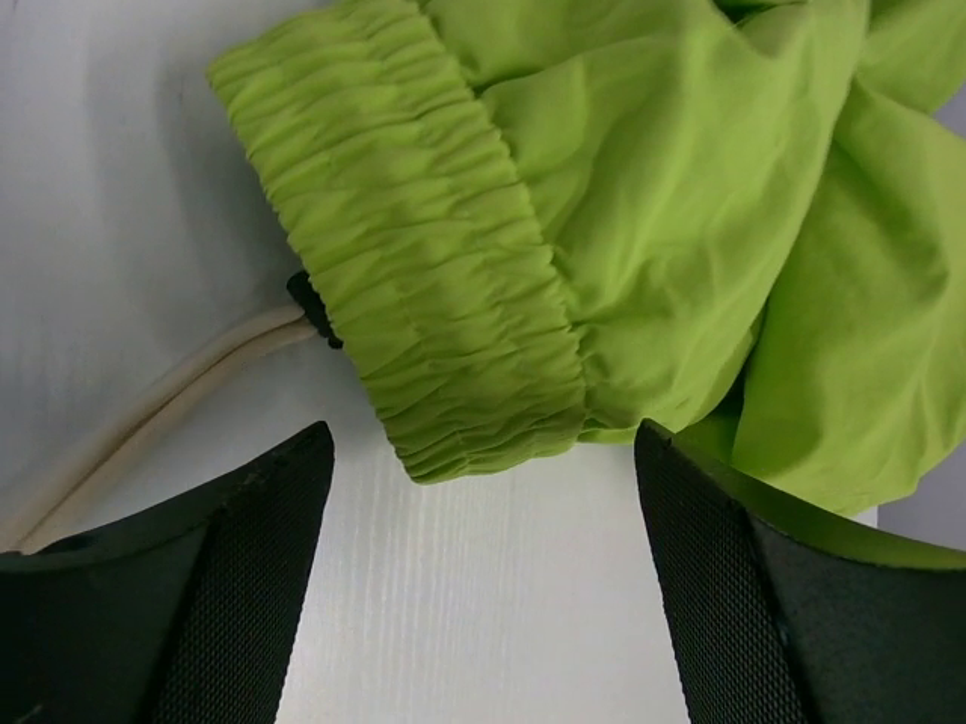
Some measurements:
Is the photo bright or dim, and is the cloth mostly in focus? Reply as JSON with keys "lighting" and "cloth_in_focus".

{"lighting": "dim", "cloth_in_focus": true}

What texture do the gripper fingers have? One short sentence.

The dark gripper fingers have a fine, ribbed or grid-like texture.

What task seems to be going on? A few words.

Picking up or handling fabric

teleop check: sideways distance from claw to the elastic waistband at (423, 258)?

0.5 inches to the left, more or less.

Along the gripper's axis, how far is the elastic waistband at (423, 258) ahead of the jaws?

About 0.5 inches along the axis.

